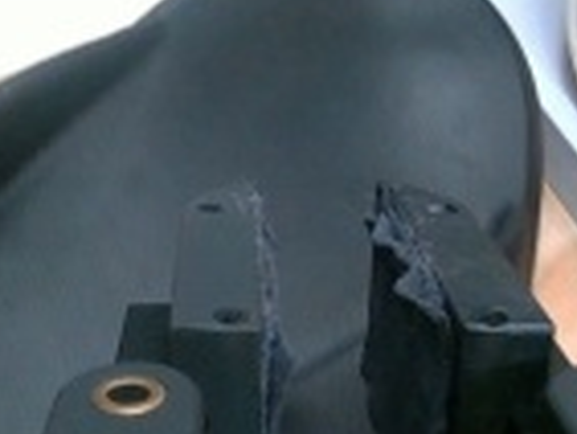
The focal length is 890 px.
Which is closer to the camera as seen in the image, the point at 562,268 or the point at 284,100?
the point at 284,100

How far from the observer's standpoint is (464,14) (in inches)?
7.83

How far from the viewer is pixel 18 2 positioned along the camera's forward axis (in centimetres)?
20.6

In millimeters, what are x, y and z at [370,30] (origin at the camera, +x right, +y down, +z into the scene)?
(17, -39, 189)

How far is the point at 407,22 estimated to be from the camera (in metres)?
0.192

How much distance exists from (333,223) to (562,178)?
0.245ft

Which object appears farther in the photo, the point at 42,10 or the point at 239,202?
the point at 42,10

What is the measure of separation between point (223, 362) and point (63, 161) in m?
0.089

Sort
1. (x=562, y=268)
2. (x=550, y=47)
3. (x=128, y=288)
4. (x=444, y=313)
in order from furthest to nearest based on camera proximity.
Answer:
(x=550, y=47) > (x=562, y=268) > (x=128, y=288) > (x=444, y=313)

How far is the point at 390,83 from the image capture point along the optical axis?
18.3cm

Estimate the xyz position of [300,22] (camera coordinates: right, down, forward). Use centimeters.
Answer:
(0.2, -4.0, 18.5)

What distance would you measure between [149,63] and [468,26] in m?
0.072

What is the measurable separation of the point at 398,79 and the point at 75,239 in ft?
0.248

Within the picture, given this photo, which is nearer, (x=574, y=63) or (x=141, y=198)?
(x=141, y=198)

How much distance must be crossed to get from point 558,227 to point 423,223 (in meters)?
0.123

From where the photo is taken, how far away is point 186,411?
0.225 ft

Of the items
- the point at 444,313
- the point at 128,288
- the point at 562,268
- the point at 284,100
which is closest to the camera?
the point at 444,313

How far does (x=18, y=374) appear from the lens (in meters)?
0.130

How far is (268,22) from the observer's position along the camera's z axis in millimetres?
184

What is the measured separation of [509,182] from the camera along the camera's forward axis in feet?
0.586

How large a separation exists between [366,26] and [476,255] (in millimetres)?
109

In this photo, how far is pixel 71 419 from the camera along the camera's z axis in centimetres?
6.7

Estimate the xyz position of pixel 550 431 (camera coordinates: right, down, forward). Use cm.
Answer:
(2.1, 1.7, 7.2)
